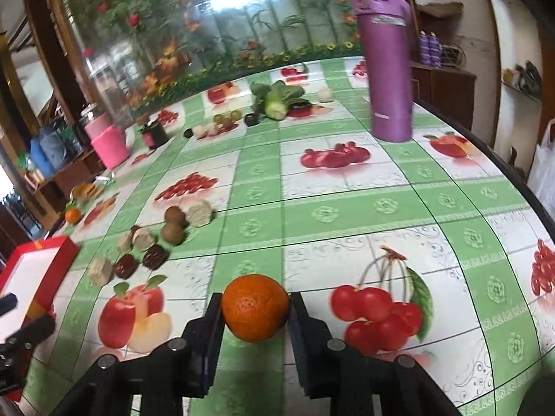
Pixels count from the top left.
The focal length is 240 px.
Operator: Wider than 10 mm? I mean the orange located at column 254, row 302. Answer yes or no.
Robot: Yes.
